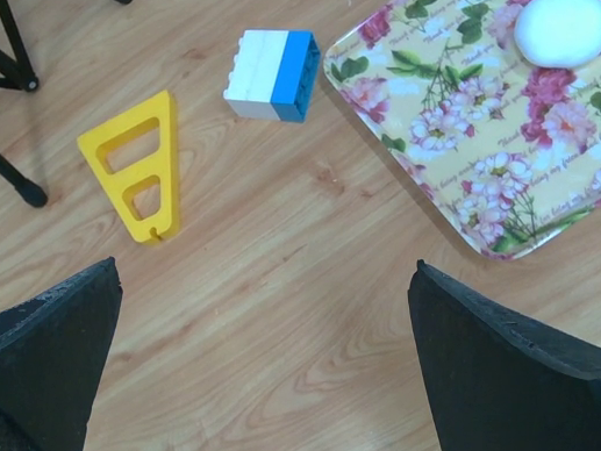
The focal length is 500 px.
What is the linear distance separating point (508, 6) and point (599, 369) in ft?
1.22

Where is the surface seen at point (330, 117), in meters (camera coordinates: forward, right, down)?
(0.399, 0.023, -0.085)

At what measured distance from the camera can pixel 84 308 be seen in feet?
0.38

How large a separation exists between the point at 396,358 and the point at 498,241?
10.3 centimetres

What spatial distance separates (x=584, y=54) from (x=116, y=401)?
412mm

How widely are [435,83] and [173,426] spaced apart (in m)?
0.32

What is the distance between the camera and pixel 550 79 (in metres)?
0.36

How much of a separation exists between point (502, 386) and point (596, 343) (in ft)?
0.87

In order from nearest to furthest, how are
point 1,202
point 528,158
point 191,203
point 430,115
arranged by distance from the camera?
point 528,158 → point 430,115 → point 191,203 → point 1,202

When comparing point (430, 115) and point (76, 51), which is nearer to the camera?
point (430, 115)

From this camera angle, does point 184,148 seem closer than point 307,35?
No

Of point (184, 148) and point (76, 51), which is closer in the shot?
point (184, 148)

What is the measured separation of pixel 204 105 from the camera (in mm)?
434

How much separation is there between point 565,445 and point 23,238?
0.47 m

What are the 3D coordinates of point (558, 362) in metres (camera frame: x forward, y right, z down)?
(0.083, 0.041, 0.022)

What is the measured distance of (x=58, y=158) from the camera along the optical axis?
1.511ft

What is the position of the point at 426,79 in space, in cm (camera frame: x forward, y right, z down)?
(38.3, 9.4, -11.0)

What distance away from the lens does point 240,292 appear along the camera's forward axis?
0.38 m

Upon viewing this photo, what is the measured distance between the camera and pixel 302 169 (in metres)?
0.39

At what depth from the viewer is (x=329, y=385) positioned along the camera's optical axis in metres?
0.34

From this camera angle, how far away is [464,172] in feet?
1.18

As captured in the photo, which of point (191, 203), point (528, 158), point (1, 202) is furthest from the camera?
point (1, 202)

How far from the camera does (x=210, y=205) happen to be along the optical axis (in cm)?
40.5
